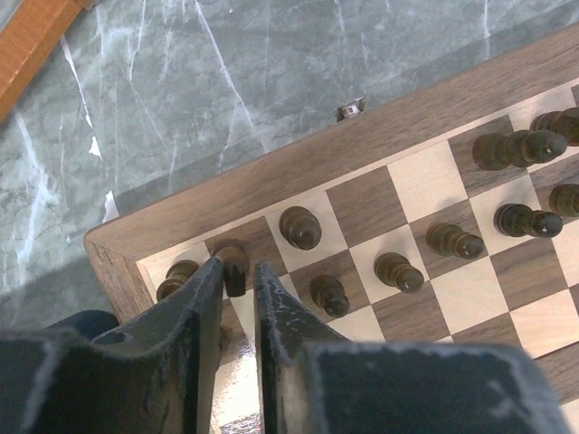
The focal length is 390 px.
Input: From the camera's viewpoint, is the spot at pixel <247, 373> closer in than the spot at pixel <536, 151>?
Output: no
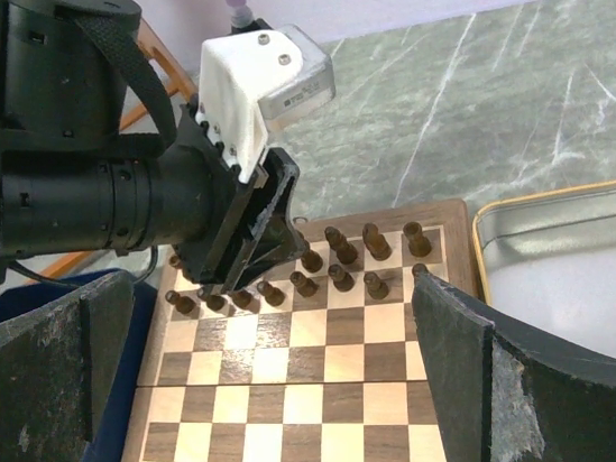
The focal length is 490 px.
Input: From the camera's viewpoint, is the spot at pixel <58, 439> closer in than the spot at pixel <226, 362>?
Output: yes
